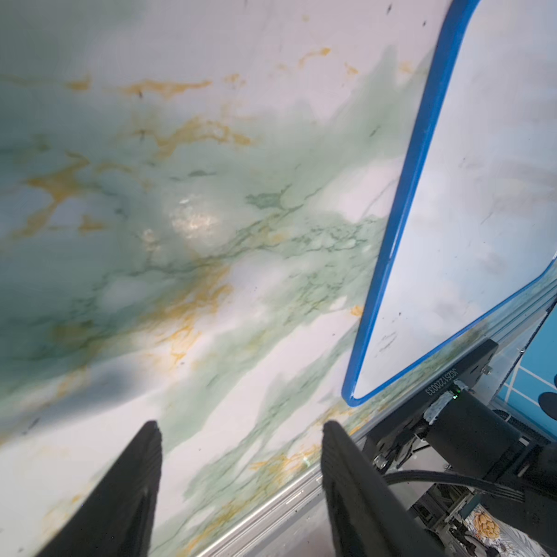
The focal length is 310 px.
Query: How much do the fingers need to go left or right to get in line with the blue-framed whiteboard located at (488, 203)?
A) 5.7 inches to the left
B) 5.7 inches to the right
Result: B) 5.7 inches to the right
Query: Am I supposed to move up or down in my camera frame to point at the blue-framed whiteboard located at (488, 203)?
A) up
B) down
Result: A) up
Query: Along the approach direction, how far is the blue-framed whiteboard located at (488, 203) past the fingertips?
A) 4.3 inches
B) 2.2 inches
Result: A) 4.3 inches
